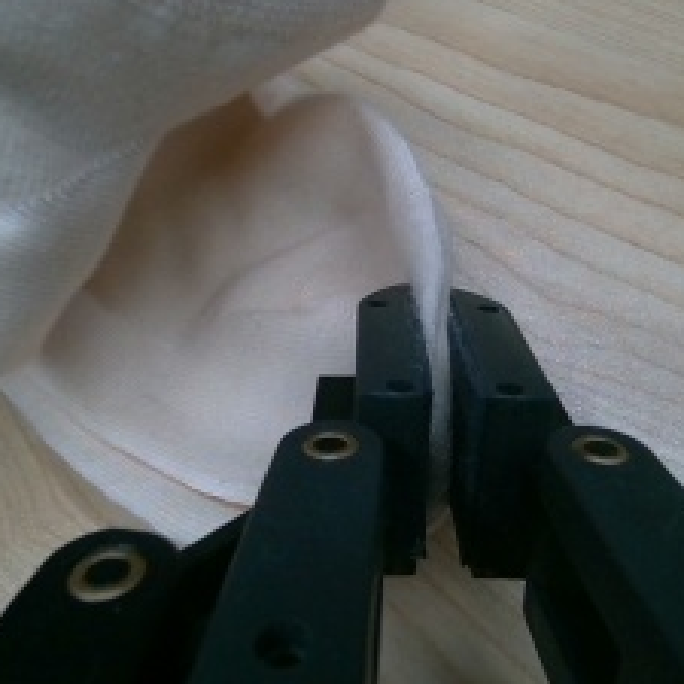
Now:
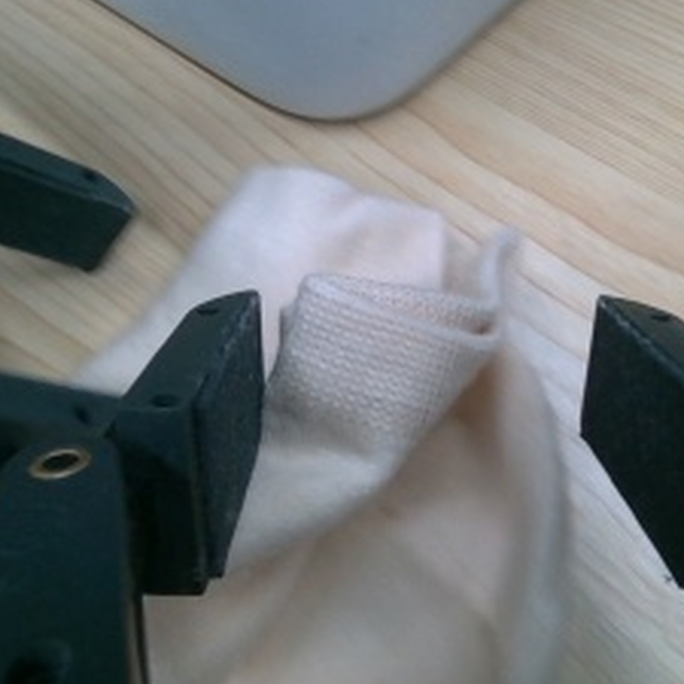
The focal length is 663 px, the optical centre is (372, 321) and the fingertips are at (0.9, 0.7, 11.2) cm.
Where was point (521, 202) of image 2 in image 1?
[415, 46]
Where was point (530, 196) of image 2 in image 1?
[425, 41]
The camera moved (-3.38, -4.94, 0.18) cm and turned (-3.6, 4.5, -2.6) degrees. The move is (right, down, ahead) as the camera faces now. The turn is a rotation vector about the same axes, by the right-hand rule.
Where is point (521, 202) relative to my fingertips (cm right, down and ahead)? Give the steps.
Same point in image 1: (415, 46)
Lens distortion: small
With the camera's turn undone = (415, 46) rotated by (3.6, -4.5, 2.6) degrees = (377, -2)
Shift in y = -2 - 202 = -204 px
Pixels from centre = -2 - 321 = -323 px
Depth = (focal length * move down - pixels from centre * move ahead) / shift = (663 * (-4.94) - (-323) * 0.18) / (-204) = (-3275.22 - (-58.14)) / (-204) = -3217.08 / (-204) = 15.8 cm
Right of the camera = (x - centre x) * depth / focal length = (521 - 372) * 15.8 / 663 = 3.6 cm
Down from the camera = (y - centre y) * depth / focal length = (202 - 321) * 15.8 / 663 = -2.8 cm
From the fingertips = (right, down, depth) - fingertips = (3.6, -2.8, 15.8) - (0.9, 0.7, 11.2) = (2.7, -3.5, 4.6) cm
Between the fingers? no
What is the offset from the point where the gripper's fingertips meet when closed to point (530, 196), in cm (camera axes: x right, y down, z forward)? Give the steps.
Same point in image 1: (425, 41)
Lens distortion: small
With the camera's turn undone = (425, 41) rotated by (3.6, -4.5, 2.6) degrees = (388, -7)
Shift in y = -7 - 196 = -203 px
Pixels from centre = -7 - 321 = -328 px
Depth = (focal length * move down - pixels from centre * move ahead) / shift = (663 * (-4.94) - (-328) * 0.18) / (-203) = (-3275.22 - (-59.04)) / (-203) = -3216.18 / (-203) = 15.8 cm
Right of the camera = (x - centre x) * depth / focal length = (530 - 372) * 15.8 / 663 = 3.8 cm
Down from the camera = (y - centre y) * depth / focal length = (196 - 321) * 15.8 / 663 = -3.0 cm
From the fingertips = (right, down, depth) - fingertips = (3.8, -3.0, 15.8) - (0.9, 0.7, 11.2) = (2.9, -3.7, 4.6) cm
Between the fingers? no
